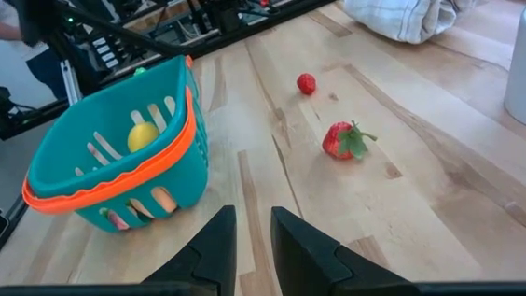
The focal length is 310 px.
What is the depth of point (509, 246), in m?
0.180
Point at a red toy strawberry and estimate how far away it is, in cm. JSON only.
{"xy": [343, 146], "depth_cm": 27.0}
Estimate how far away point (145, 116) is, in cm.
44.5
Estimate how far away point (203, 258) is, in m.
0.067
